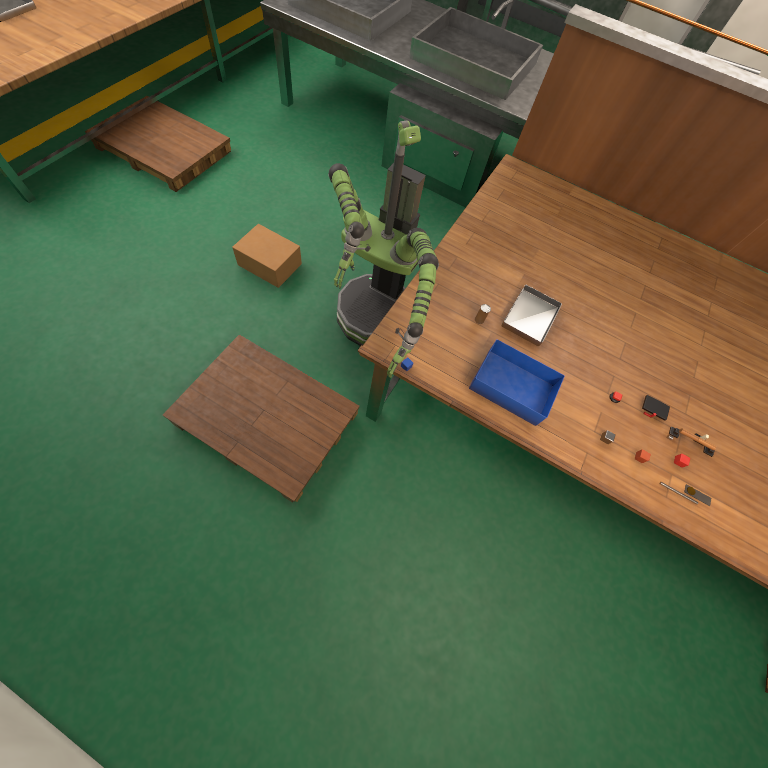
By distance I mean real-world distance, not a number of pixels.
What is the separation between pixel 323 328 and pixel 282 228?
121.1 cm

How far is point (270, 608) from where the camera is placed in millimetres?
2456

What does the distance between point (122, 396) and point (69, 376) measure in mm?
436

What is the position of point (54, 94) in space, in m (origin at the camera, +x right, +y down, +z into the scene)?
(-3.583, -3.148, 4.347)

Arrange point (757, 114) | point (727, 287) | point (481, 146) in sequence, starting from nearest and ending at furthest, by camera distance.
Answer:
point (757, 114)
point (727, 287)
point (481, 146)

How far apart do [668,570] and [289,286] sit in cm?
365.4

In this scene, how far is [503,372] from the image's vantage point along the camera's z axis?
7.585 ft

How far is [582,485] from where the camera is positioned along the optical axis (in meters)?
3.022

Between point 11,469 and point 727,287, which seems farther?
point 727,287

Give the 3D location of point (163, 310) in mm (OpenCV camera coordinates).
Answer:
(-1822, -607, 3303)

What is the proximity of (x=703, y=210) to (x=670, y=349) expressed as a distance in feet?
3.833

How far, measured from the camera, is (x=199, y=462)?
9.170ft

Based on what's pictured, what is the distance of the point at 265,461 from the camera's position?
2688 millimetres

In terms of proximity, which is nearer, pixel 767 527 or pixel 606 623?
pixel 767 527

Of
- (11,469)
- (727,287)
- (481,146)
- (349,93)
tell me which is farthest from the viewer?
(349,93)

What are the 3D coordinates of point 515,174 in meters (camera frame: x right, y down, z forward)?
(1.032, -1.644, 3.138)

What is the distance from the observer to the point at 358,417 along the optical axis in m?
3.071

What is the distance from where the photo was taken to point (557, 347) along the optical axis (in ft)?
7.997

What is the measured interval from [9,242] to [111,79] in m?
2.532

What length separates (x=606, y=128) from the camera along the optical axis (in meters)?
2.777

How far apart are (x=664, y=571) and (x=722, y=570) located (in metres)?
0.449

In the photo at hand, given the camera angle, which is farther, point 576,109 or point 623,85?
point 576,109

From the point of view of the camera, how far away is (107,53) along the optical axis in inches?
188.07
